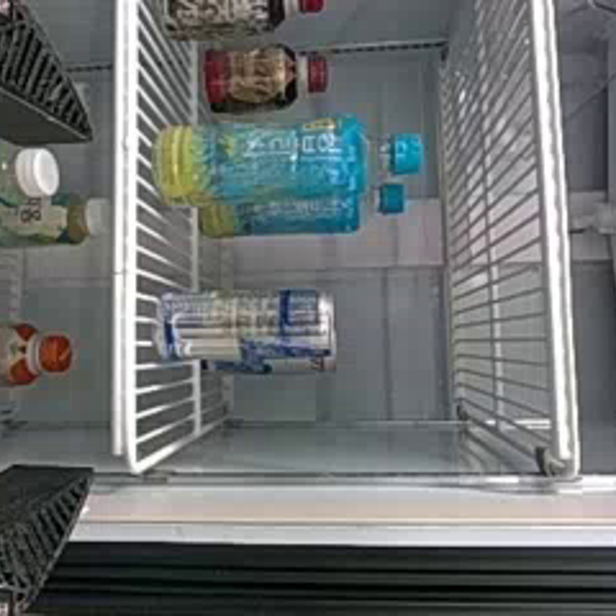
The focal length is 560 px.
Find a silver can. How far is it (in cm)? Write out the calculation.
Pixel: (234, 327)
Edge pixels: (152, 329), (334, 329)
Span in the image = 334 - 152 = 182 px
Actual span ~ 13.7 cm
Depth = focal length * actual span / span in the image = 560 * 13.7 / 182 = 42.2 cm
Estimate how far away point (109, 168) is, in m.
0.72
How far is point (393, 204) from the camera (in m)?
0.55
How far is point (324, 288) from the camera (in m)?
0.70
